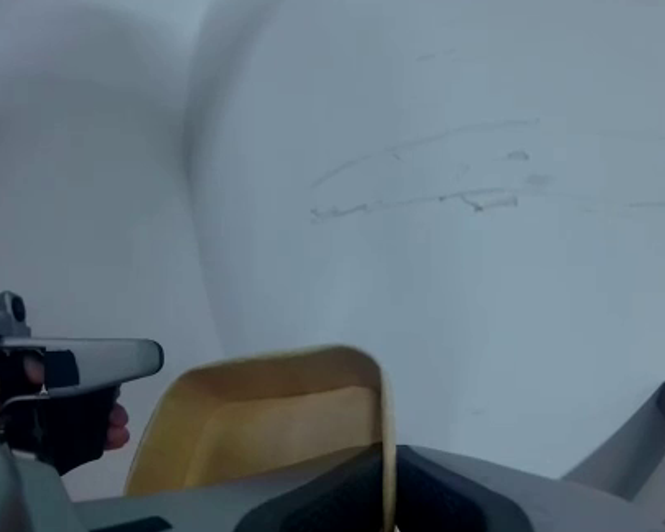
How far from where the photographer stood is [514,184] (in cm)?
13.8

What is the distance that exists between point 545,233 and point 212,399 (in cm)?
25.9

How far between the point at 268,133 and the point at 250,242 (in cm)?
12.3

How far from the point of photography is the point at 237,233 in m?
0.319

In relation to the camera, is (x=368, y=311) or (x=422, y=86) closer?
(x=422, y=86)

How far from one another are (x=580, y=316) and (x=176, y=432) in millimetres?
304

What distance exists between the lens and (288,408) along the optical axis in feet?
0.463

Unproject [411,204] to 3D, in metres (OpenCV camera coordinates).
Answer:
(0.059, -0.049, 0.185)

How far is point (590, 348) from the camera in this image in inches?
4.50

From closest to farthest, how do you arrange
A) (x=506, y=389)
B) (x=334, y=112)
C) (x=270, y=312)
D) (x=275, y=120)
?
(x=506, y=389) → (x=334, y=112) → (x=275, y=120) → (x=270, y=312)

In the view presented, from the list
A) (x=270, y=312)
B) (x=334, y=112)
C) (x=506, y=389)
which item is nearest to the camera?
(x=506, y=389)

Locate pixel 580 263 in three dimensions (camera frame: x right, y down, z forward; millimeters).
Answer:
(162, -10, 116)

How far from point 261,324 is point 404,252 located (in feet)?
0.729

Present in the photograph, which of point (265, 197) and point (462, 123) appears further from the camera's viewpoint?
point (265, 197)

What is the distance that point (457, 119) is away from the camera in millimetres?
153

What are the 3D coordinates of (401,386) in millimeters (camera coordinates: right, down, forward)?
(66, 119, 219)

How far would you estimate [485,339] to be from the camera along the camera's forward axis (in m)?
0.166

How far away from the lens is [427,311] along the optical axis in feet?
0.630

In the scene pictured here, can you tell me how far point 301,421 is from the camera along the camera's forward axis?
0.133 m

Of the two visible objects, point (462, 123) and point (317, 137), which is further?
point (317, 137)

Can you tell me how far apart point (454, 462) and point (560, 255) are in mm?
150

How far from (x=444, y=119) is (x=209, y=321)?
426mm

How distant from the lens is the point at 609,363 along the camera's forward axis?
0.341 ft
